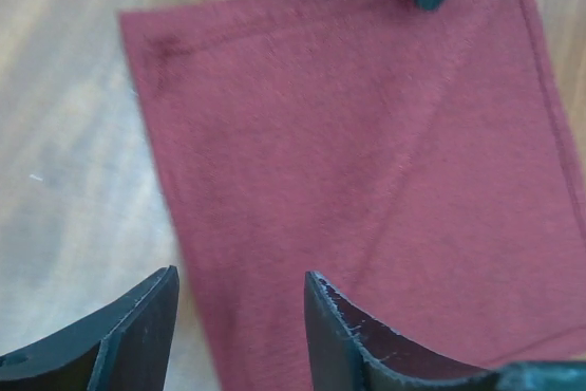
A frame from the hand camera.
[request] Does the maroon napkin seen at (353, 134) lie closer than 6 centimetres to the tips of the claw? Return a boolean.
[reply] False
